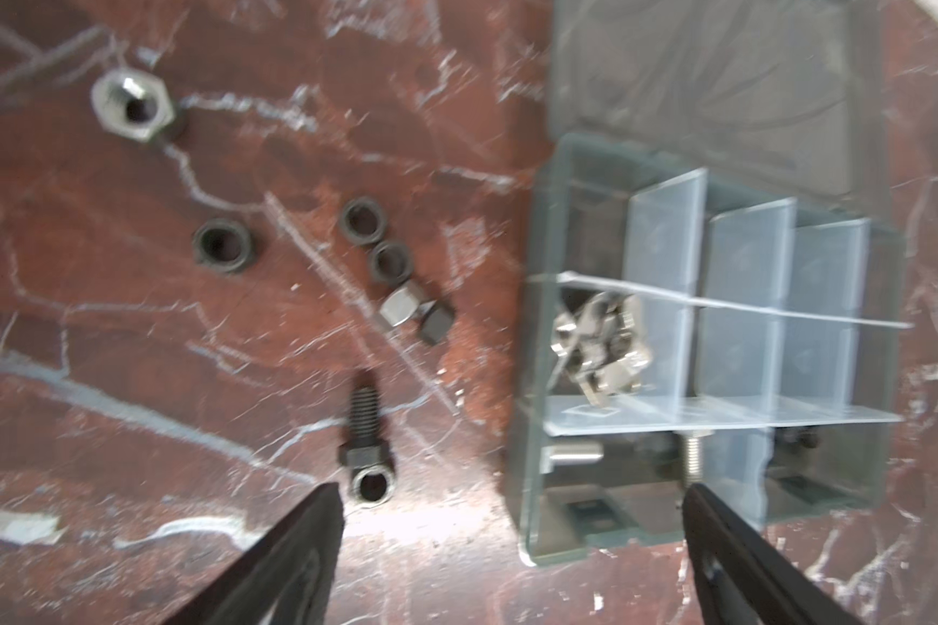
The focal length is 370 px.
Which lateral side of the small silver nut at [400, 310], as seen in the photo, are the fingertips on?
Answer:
right
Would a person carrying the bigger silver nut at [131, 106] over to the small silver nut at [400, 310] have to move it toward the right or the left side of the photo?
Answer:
right
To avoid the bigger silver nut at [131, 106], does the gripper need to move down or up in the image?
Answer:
down
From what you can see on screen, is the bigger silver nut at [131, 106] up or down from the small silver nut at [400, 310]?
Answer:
up
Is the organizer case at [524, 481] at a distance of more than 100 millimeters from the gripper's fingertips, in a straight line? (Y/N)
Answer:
N
